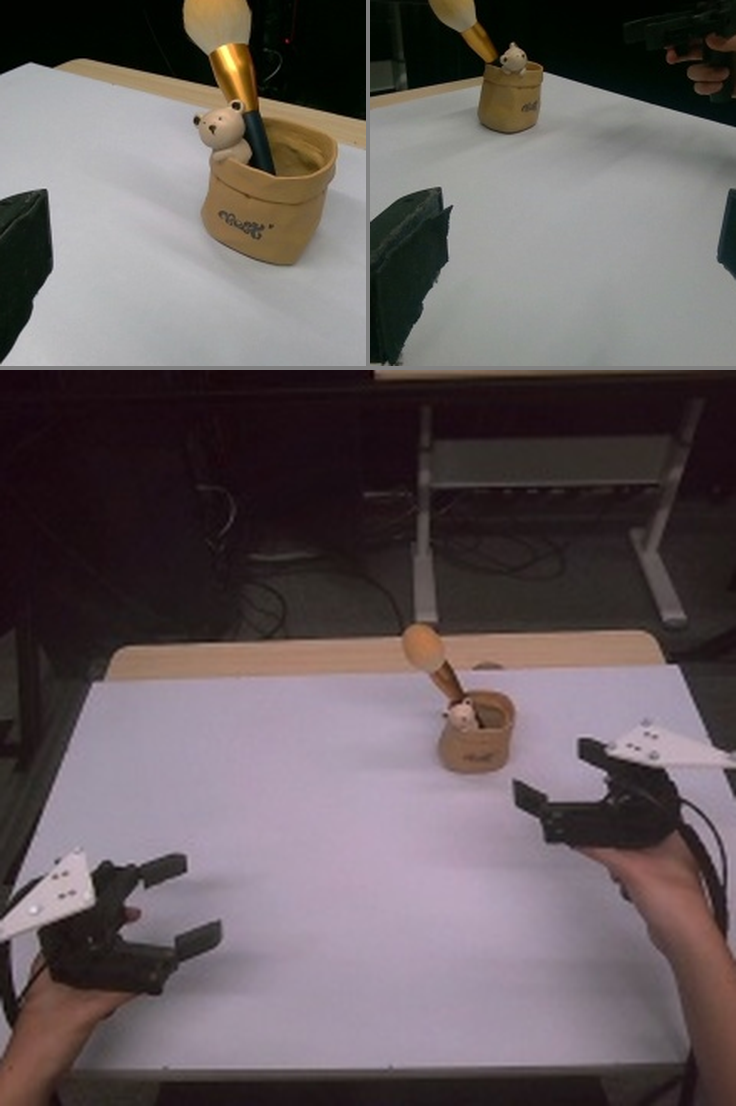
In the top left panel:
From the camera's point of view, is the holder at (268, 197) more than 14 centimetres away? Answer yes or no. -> Yes.
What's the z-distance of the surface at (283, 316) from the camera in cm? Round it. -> ~22 centimetres.
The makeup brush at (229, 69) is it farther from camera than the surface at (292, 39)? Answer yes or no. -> No.
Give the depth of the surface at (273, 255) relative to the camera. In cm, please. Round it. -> ~24 centimetres.
